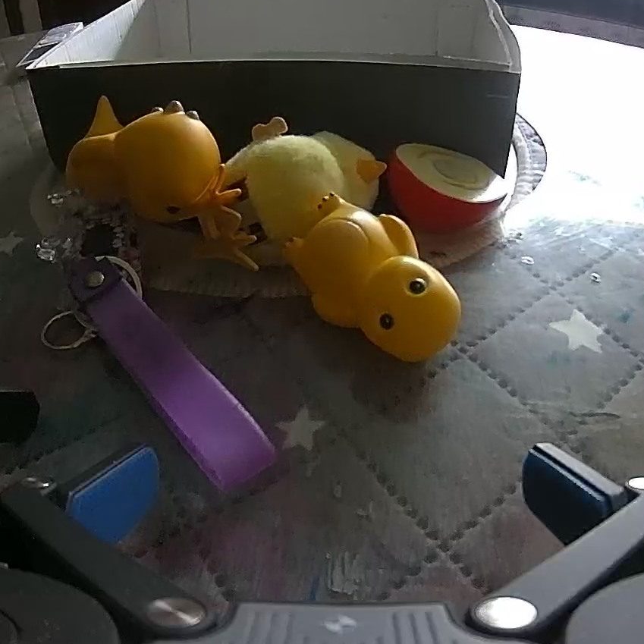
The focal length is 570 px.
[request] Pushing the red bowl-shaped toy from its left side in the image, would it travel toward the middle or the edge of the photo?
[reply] the edge
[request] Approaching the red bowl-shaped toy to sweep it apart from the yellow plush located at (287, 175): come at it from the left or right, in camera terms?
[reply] left
